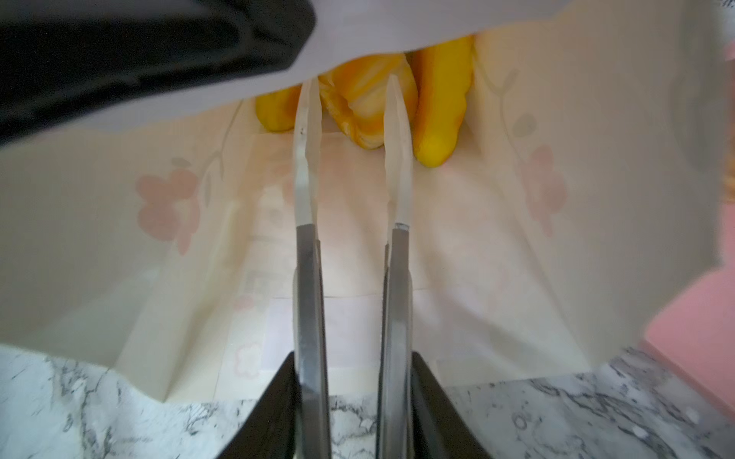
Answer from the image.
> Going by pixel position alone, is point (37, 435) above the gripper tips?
no
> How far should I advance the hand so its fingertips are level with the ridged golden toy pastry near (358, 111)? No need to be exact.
about 6 inches
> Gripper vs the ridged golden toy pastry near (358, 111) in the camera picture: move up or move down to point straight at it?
up
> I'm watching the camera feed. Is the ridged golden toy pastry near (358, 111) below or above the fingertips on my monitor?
above
